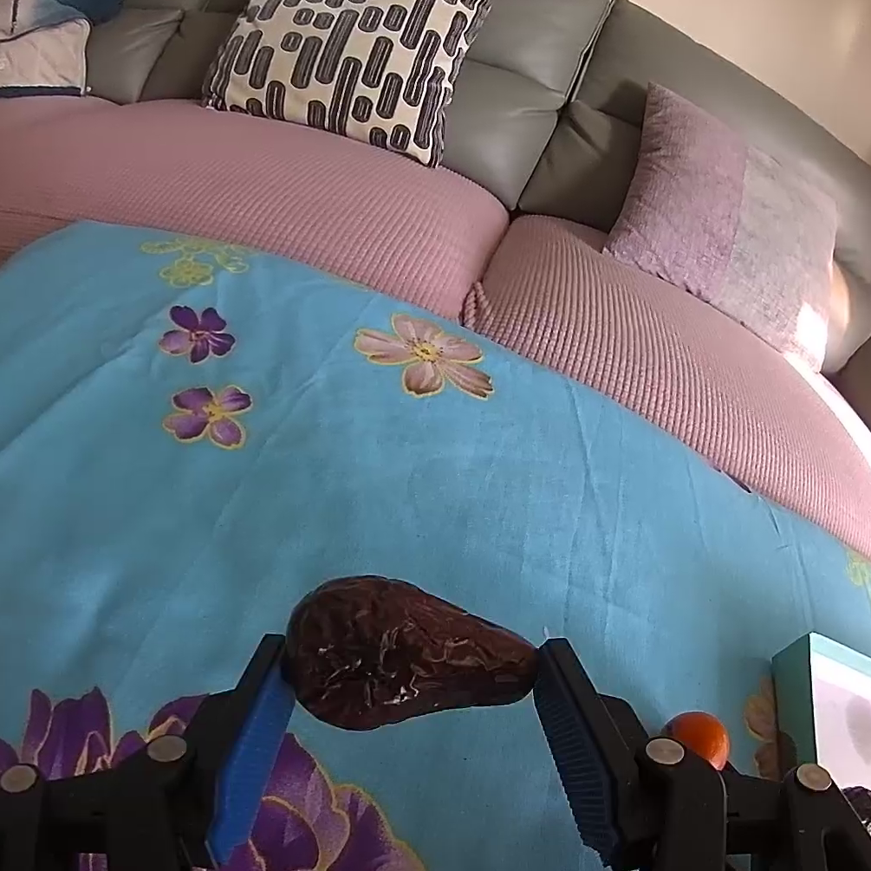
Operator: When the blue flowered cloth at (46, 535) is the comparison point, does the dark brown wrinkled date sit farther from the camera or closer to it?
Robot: Closer
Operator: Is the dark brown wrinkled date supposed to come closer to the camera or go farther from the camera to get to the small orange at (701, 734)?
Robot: Farther
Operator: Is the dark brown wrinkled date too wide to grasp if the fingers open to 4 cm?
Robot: No
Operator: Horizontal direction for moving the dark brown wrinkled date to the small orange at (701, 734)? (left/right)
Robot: Right
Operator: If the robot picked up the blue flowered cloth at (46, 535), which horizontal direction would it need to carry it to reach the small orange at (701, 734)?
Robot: Right
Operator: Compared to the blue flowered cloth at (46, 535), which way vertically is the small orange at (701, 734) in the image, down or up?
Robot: Down
